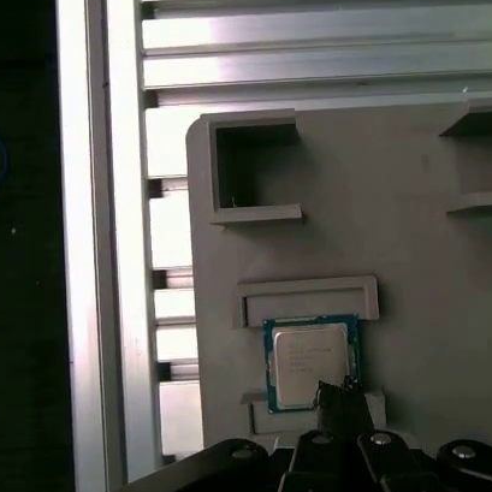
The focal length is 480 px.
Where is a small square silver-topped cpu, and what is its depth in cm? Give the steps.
Location: (307, 353)
Edges: (268, 366), (353, 360)
Size in the image = sqrt((353 - 268)**2 + (366 - 360)**2) = 85 px
Actual size ~ 3.4 cm
Depth = focal length * actual size / size in the image = 480 * 3.4 / 85 = 19.2 cm
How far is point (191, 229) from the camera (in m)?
0.202
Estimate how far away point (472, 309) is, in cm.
20.2
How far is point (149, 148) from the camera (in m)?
0.209
